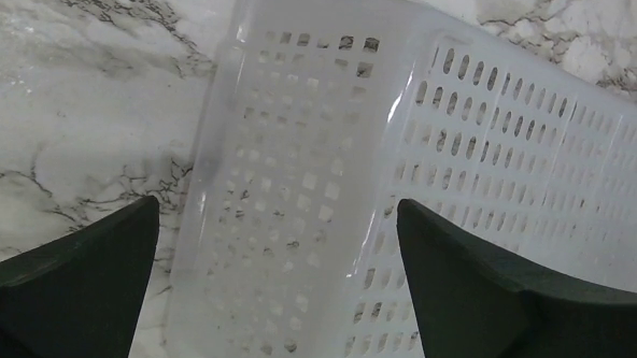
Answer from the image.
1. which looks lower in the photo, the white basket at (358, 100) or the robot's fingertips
The robot's fingertips are lower in the photo.
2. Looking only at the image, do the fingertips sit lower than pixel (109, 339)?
No.
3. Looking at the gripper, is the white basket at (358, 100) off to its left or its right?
It's right for the white basket at (358, 100).
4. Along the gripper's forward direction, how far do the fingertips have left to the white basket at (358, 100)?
Close to 47 mm.
